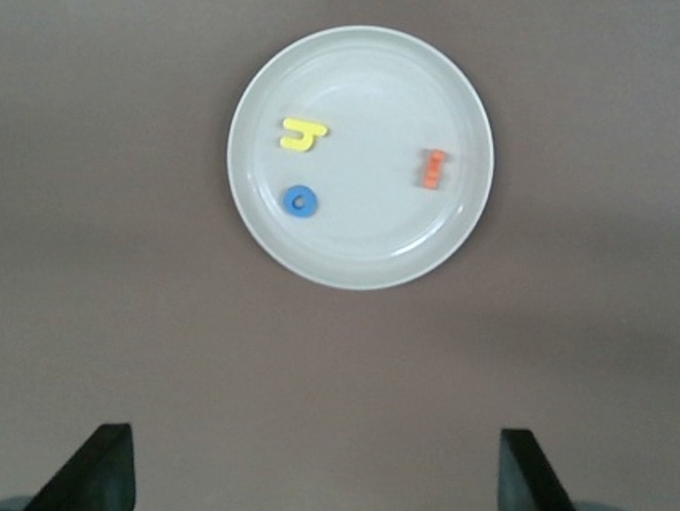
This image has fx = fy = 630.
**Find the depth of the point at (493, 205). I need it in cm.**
48.9 centimetres.

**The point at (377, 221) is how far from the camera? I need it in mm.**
496 millimetres.

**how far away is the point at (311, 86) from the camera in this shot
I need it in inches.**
18.3 inches.

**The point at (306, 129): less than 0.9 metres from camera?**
Yes.

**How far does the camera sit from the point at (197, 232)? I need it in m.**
0.516 metres.

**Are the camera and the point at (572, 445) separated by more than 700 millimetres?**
No.

